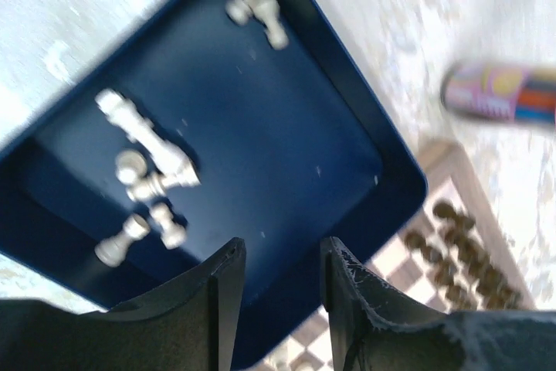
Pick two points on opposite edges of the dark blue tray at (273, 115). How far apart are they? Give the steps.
Physical size ≈ 18.2 cm
Edges: (85, 296), (349, 57)
Size in pixels = √((349 - 85)² + (296 - 57)²) = 356 px
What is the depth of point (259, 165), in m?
0.231
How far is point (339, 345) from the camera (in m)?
0.091
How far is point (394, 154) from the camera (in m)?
0.226
